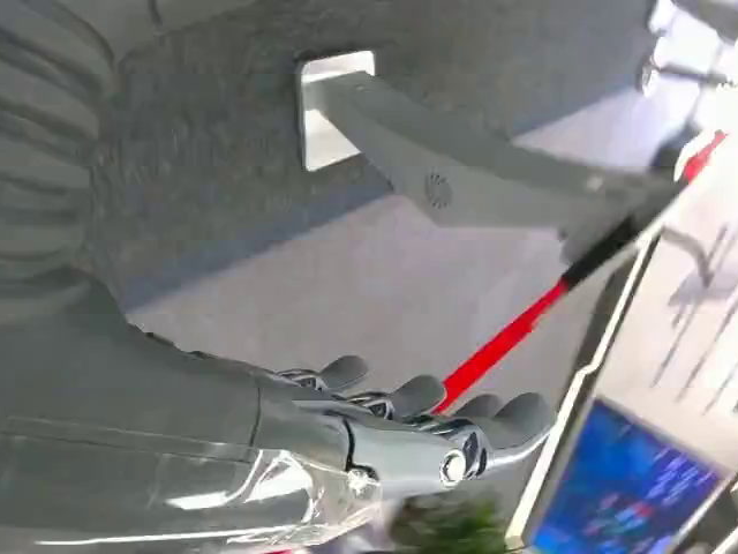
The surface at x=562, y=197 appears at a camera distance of 1043 mm.
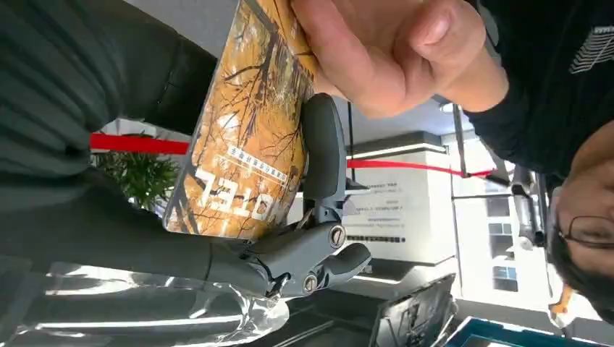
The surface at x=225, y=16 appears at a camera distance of 1669 mm.
